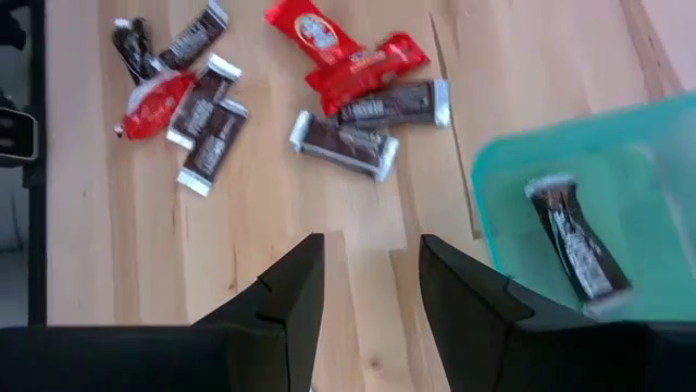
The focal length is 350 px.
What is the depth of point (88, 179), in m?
0.31
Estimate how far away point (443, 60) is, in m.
0.25
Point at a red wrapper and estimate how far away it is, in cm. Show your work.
Position in the image: (368, 70)
Edges: (321, 93), (416, 44)
Apparent size = sqrt((416 - 321)**2 + (93 - 44)**2) = 107 px
Real size ~ 7.6 cm
Depth = focal length * real size / apparent size = 350 * 7.6 / 107 = 24.9 cm
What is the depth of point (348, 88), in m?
0.24
